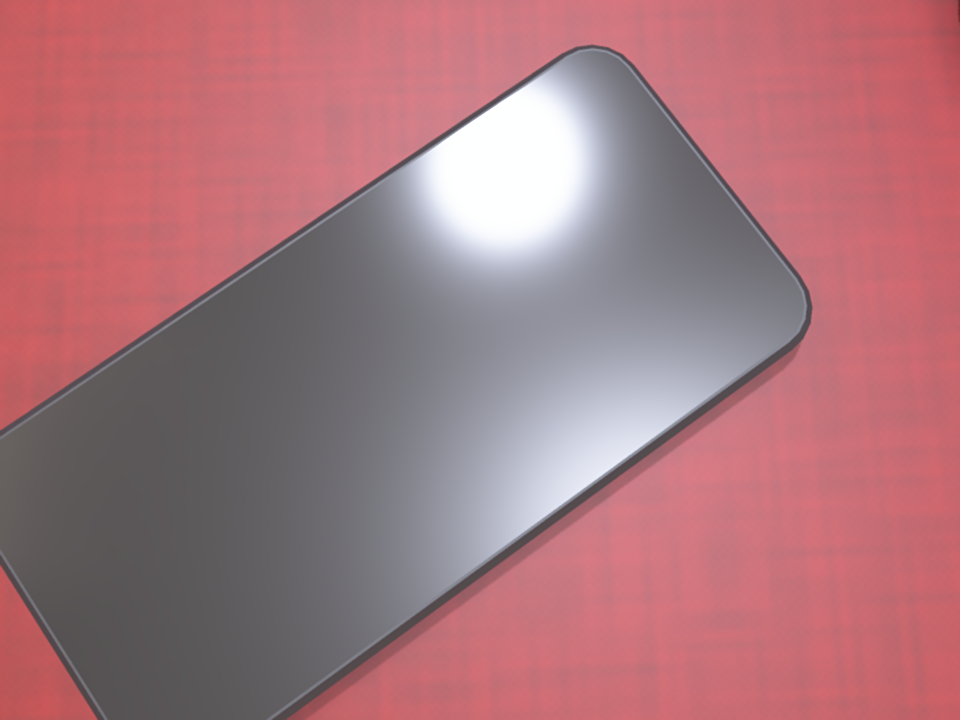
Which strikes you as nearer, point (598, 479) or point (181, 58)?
point (598, 479)

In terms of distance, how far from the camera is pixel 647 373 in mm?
197

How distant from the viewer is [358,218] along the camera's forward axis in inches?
7.95

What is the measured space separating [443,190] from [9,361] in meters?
0.088

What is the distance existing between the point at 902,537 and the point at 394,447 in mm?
95

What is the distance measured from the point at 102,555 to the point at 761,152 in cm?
14.4

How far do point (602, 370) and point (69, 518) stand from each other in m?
0.098

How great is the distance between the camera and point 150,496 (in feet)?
0.631

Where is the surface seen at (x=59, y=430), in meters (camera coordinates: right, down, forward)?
(-0.075, 0.013, 0.194)

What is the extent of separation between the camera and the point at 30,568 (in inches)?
7.48

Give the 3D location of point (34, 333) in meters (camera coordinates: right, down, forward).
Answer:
(-0.084, -0.005, 0.206)

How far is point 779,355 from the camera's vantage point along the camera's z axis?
0.654 ft

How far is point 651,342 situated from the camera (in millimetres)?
198

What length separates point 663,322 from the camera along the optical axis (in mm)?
199

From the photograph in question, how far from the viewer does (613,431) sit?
0.195 meters

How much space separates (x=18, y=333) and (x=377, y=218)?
71 millimetres

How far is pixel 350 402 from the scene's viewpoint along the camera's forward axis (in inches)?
7.71

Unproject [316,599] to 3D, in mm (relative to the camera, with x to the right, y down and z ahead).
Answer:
(-28, 42, 190)

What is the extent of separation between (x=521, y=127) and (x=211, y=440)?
8.1 centimetres
